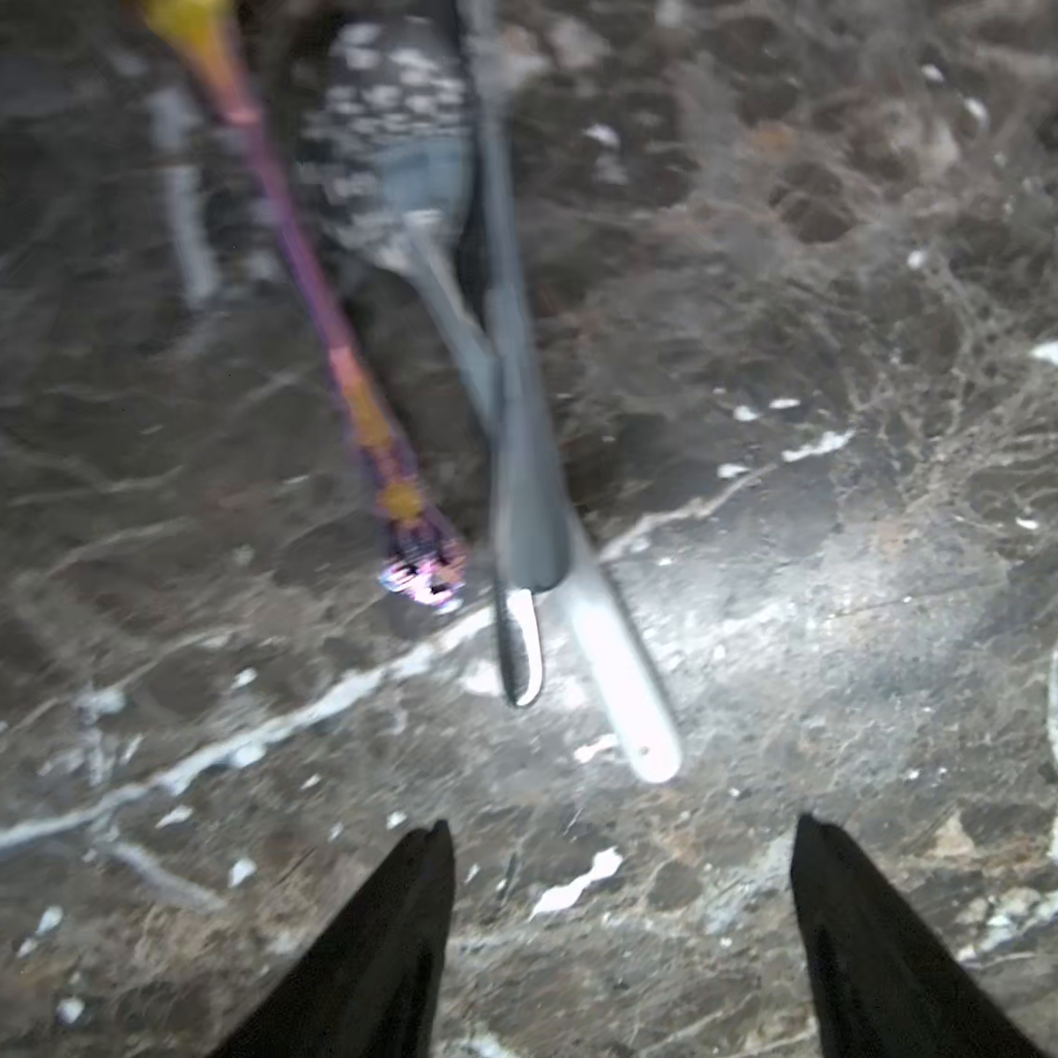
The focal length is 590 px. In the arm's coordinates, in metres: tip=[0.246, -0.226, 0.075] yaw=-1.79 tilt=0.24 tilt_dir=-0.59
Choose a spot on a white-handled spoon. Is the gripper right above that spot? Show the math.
White-handled spoon: at (619, 659)
Spot straight below the gripper: (593, 666)
Offset right in the picture ≈ 0.006 m
Offset up in the picture ≈ 0.001 m
Picture right, in the arm's axes = (cos(yaw), sin(yaw)) = (cos(-1.79), sin(-1.79)) = (-0.217, -0.976)
Picture up, in the arm's axes = (-sin(yaw), cos(yaw)) = (0.976, -0.217)
Move = offset right * picture right + offset up * picture up = 0.006 * (-0.217, -0.976) + 0.001 * (0.976, -0.217) = (0.000, -0.006) m
Target = tip + move = (0.246, -0.226) + (0.000, -0.006) = (0.246, -0.232) m
Length of the move = sqrt(0.000^2 + (-0.006)^2) = 0.006 m
Lined up (within 0.02 m)? 0.006 < 0.02, so yes
